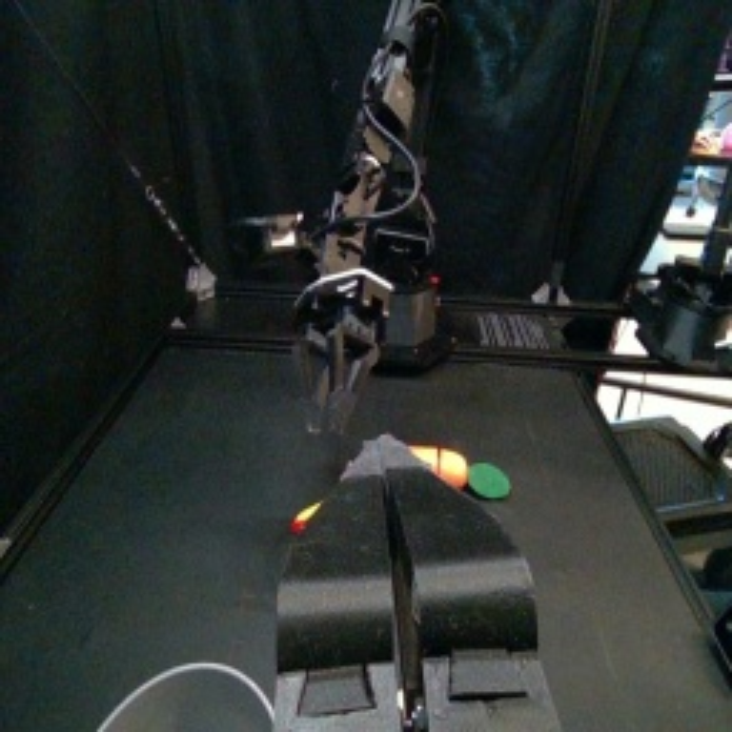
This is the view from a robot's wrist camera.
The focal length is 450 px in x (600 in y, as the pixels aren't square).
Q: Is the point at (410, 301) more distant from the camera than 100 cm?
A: No.
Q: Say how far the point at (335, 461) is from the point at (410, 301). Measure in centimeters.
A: Roughly 27.3 cm.
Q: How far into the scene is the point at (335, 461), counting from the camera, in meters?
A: Roughly 0.638 m.
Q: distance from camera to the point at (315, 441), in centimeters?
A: Somewhere near 67.0 cm.
